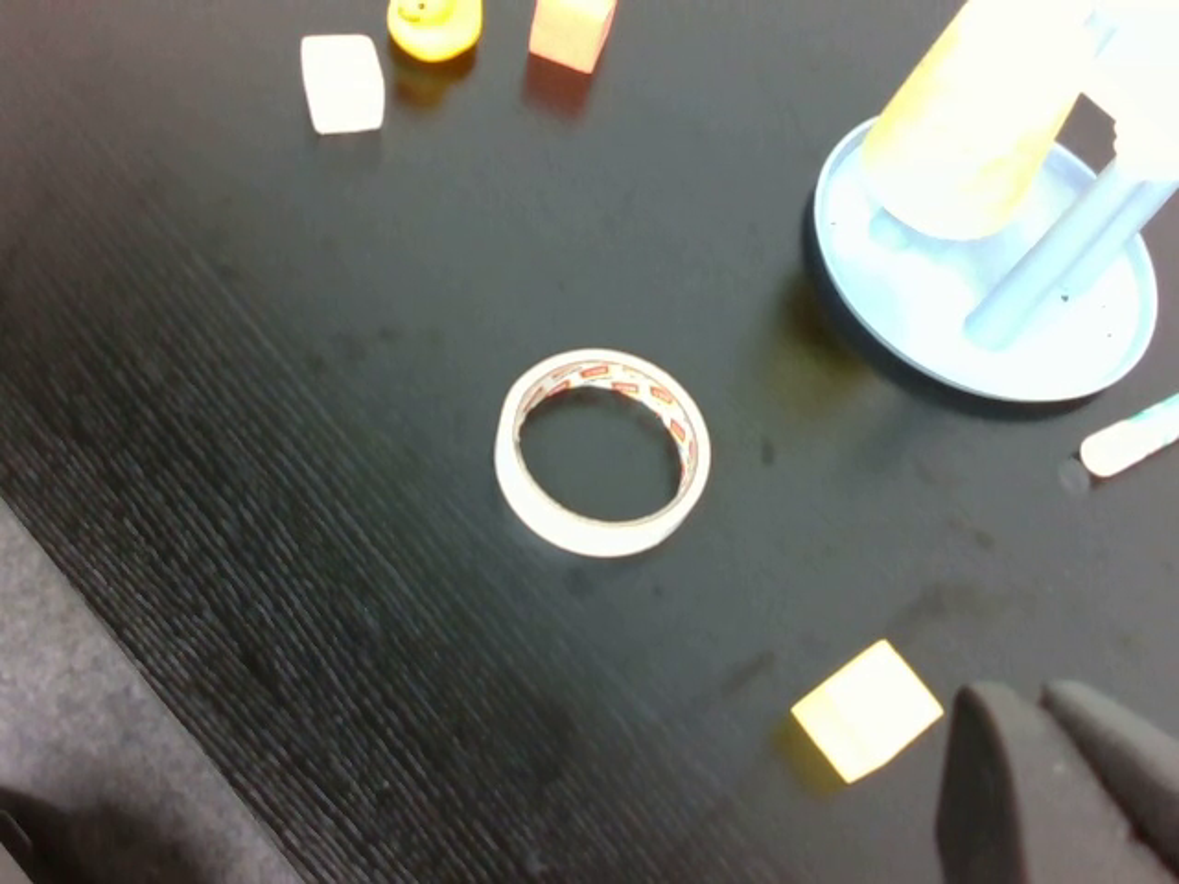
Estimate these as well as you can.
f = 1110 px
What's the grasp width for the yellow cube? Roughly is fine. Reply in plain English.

Maybe 48 millimetres.

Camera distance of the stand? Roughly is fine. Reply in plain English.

565 millimetres, roughly.

